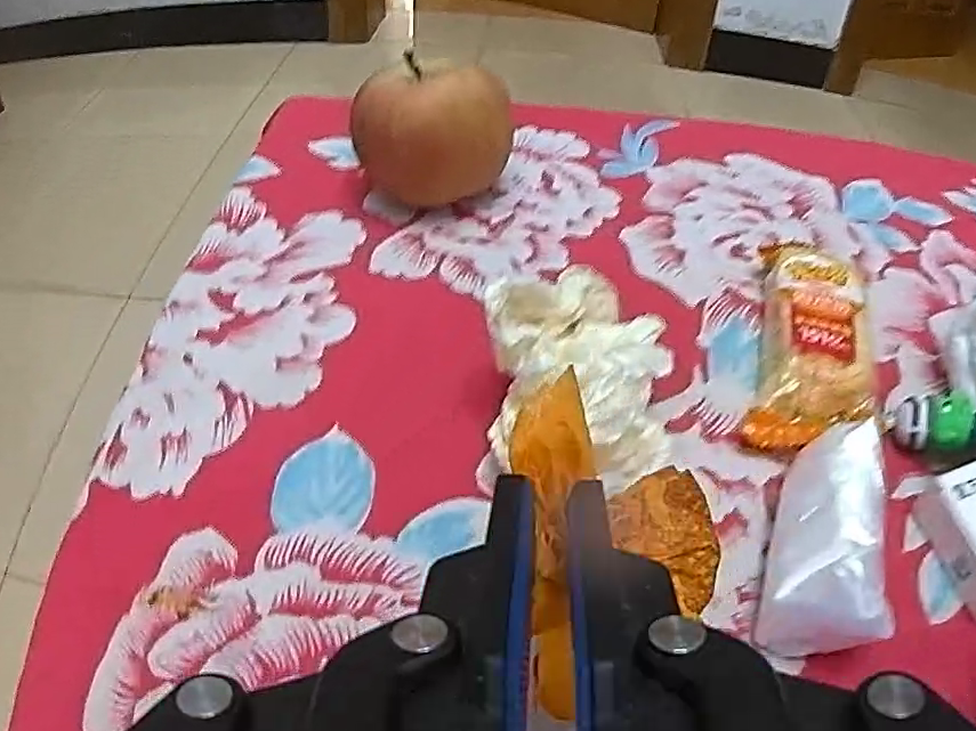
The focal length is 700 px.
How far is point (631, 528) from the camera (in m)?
0.143
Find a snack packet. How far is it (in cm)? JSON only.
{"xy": [816, 379], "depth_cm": 22.7}
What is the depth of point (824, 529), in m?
0.175
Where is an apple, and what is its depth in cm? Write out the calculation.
Location: (429, 127)
Edges: (351, 110), (508, 154)
Apparent span = √((508 - 351)² + (154 - 110)²) = 163 px
Physical span ≈ 6.8 cm
Depth = focal length × physical span / apparent span = 700 × 6.8 / 163 = 29.2 cm
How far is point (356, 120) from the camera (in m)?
0.271
